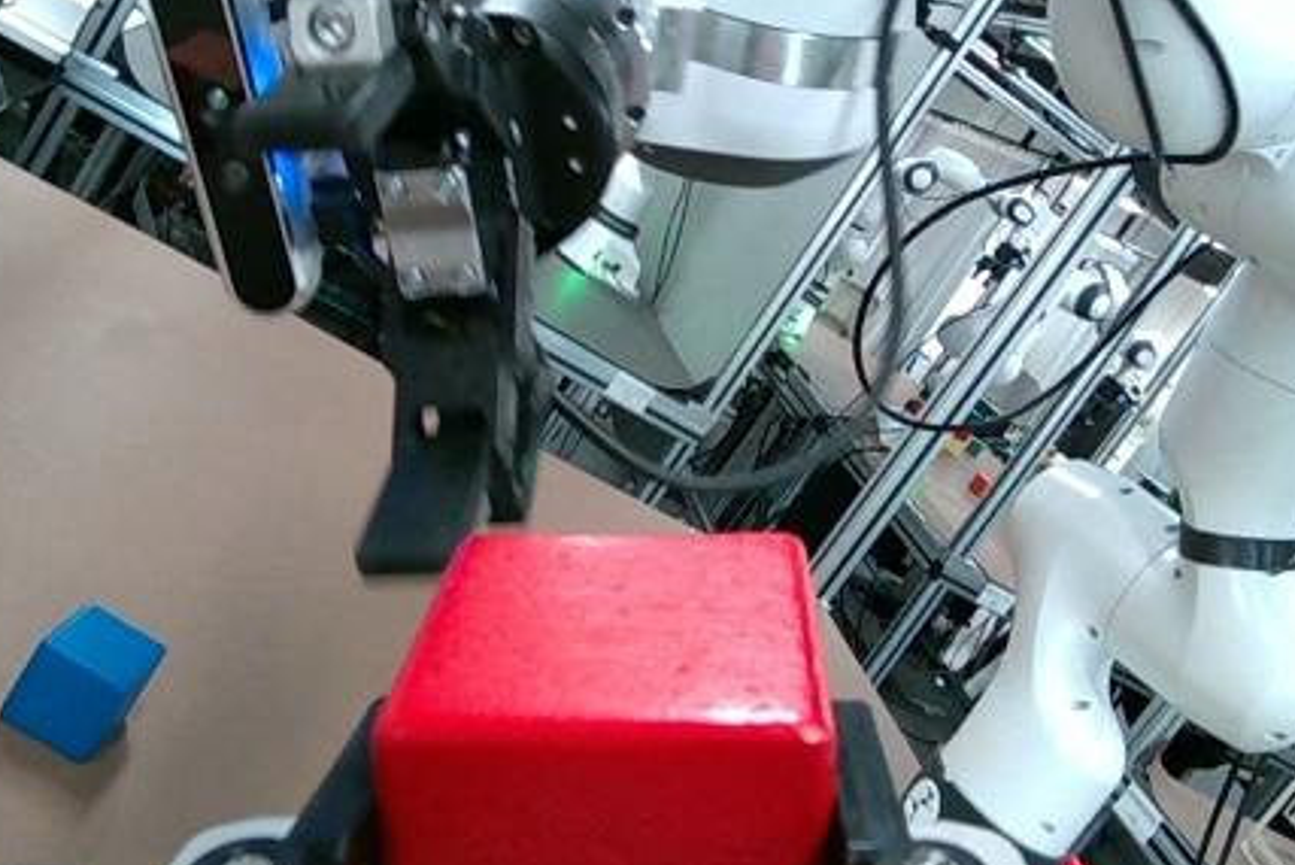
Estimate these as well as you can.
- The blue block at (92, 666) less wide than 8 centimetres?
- yes
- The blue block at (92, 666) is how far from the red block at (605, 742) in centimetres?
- 55.4 centimetres
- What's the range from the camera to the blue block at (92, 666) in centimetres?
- 57.6 centimetres
